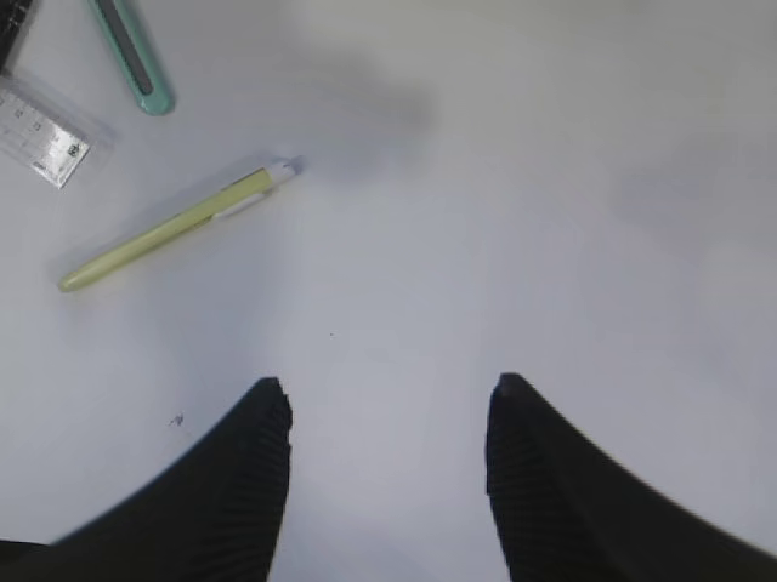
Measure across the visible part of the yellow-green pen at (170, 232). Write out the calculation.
Actual size ≈ 12.8 cm
Edges: (62, 291), (294, 165)
Size in the image = √((294 - 62)² + (291 - 165)²) = 264 px
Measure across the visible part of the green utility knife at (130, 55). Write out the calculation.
Actual size ≈ 1.8 cm
Edges: (118, 61), (150, 46)
Size in the image = √((150 - 118)² + (61 - 46)²) = 35 px
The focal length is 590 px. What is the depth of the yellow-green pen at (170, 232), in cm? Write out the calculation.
Distance from the camera = focal length · actual size / size in the image = 590 · 12.8 / 264 = 28.6 cm
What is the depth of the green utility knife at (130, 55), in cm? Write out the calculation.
Distance from the camera = focal length · actual size / size in the image = 590 · 1.8 / 35 = 30.3 cm
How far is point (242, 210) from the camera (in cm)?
31.0
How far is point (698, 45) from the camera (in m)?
0.330
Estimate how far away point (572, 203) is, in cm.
32.9
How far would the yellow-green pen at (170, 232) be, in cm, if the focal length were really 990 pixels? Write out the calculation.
Distance from the camera = focal length · actual size / size in the image = 990 · 12.8 / 264 = 48.0 cm
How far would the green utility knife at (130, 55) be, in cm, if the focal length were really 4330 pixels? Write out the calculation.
Distance from the camera = focal length · actual size / size in the image = 4330 · 1.8 / 35 = 222.7 cm
